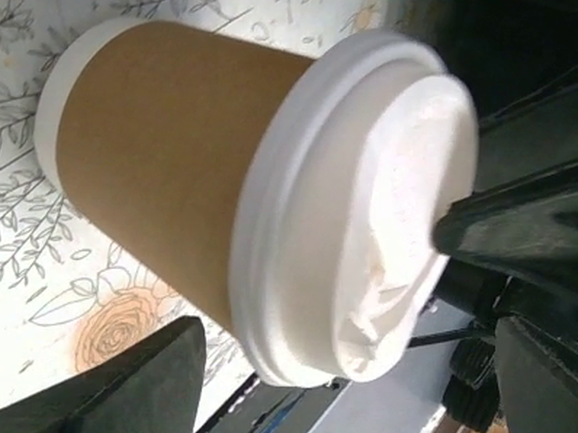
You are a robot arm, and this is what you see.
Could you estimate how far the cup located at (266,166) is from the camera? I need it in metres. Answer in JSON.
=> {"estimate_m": 0.121}
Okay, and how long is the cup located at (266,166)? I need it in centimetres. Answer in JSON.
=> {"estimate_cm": 10.5}
